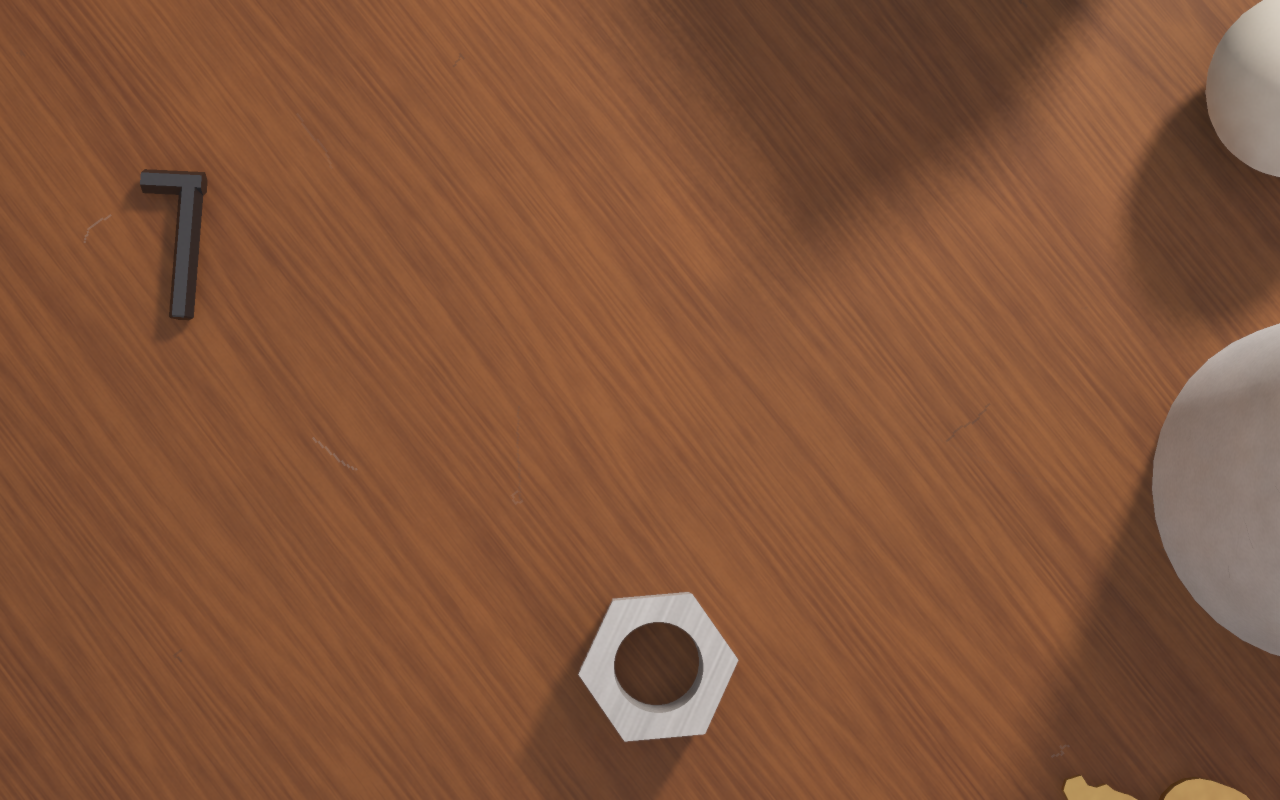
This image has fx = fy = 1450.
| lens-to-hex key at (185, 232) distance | 35 cm |
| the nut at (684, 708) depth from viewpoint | 33 cm |
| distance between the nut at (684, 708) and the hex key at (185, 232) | 17 cm |
